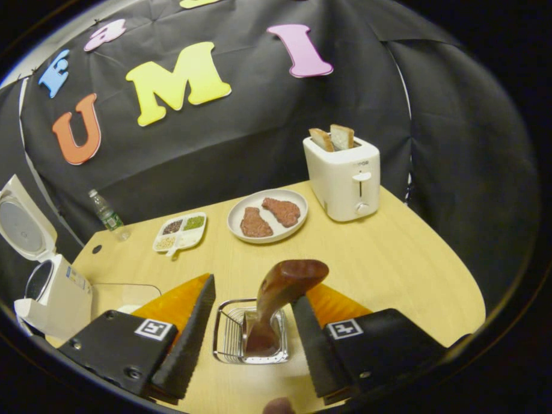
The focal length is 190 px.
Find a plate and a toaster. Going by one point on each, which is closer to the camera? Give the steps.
Plate: at (284, 195), depth ≈ 51.3 cm
Toaster: at (343, 171), depth ≈ 31.8 cm
Comparison: 31.8 < 51.3
Closer: toaster
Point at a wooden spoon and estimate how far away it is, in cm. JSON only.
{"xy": [294, 274], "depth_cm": 8.8}
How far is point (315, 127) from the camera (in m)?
0.617
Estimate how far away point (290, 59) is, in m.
0.496
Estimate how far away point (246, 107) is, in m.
0.577
